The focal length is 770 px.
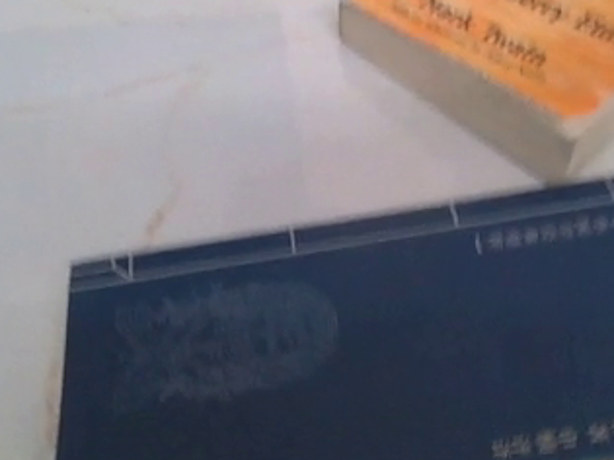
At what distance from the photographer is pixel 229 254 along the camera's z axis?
0.232 metres

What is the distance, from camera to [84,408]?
0.675ft

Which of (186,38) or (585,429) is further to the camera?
(186,38)

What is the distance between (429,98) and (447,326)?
3.53 inches

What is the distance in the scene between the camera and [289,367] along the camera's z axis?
0.676ft

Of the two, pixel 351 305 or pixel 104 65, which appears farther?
pixel 104 65

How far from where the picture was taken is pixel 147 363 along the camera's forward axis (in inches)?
8.34

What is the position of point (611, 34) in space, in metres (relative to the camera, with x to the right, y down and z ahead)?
(0.098, -0.063, 0.242)

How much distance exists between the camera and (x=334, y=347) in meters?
0.208

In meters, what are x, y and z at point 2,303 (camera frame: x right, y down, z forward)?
(-0.092, 0.022, 0.234)

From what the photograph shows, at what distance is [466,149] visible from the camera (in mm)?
251

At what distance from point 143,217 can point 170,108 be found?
0.160ft

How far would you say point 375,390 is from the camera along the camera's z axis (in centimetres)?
19.9

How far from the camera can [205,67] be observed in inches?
11.33

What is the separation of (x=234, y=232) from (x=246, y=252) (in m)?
0.011

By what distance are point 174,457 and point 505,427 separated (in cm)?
8.3
